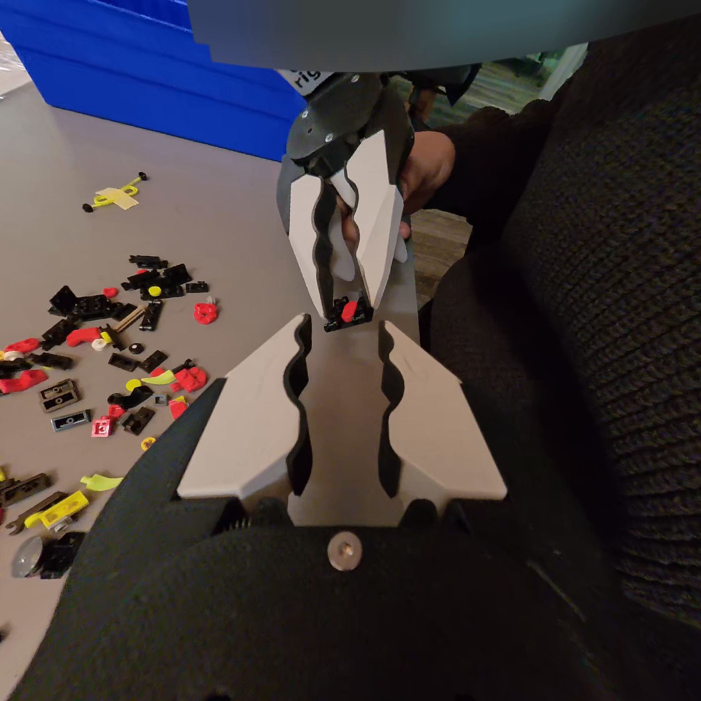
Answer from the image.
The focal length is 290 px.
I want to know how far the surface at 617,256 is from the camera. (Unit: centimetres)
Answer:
Depth: 10.7 cm.
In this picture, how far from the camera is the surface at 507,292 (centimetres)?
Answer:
21.9 cm, roughly.
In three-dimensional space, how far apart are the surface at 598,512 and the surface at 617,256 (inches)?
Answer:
Looks like 4.2 in.
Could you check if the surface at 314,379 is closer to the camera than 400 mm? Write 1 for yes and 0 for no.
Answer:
1
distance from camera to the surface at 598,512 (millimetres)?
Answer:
Looks like 127 mm.
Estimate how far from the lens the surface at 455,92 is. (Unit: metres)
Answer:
Maybe 1.541 m.
